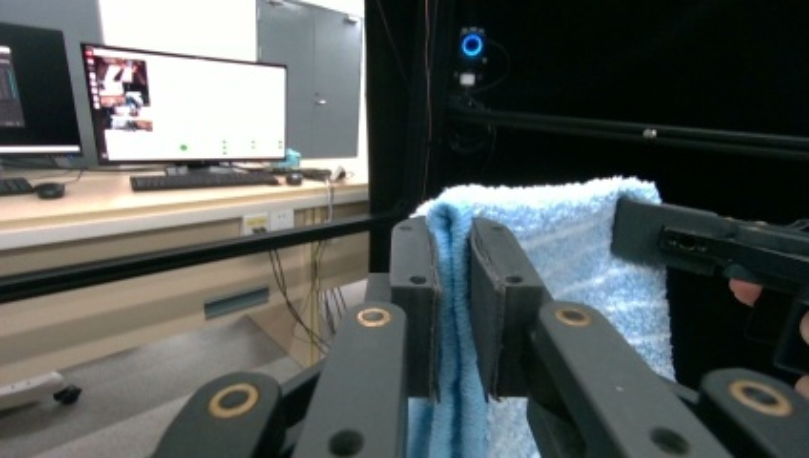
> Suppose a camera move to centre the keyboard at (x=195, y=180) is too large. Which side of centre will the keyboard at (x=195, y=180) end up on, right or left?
right
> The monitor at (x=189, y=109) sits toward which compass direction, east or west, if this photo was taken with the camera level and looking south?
east
